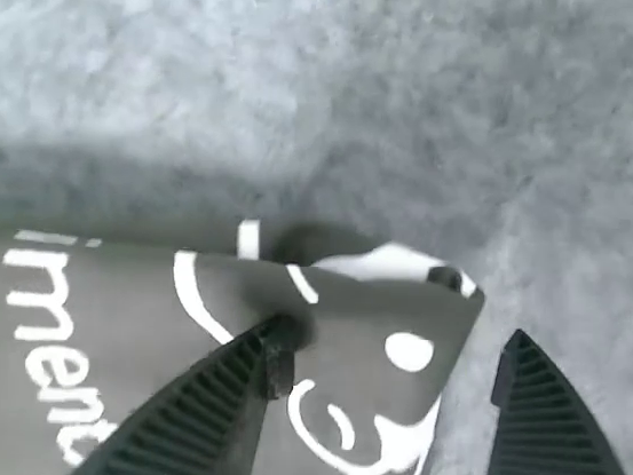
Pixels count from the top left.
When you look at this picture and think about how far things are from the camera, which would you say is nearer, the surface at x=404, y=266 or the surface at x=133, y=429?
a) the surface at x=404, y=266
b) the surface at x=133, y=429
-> b
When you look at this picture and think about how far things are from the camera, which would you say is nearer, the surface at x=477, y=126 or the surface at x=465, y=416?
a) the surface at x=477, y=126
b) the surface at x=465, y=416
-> a
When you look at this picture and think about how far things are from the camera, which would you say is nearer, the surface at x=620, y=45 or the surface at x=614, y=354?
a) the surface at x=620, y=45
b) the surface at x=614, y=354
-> a
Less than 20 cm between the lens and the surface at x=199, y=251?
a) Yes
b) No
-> a
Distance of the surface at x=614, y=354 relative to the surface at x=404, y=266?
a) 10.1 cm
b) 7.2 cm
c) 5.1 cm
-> b
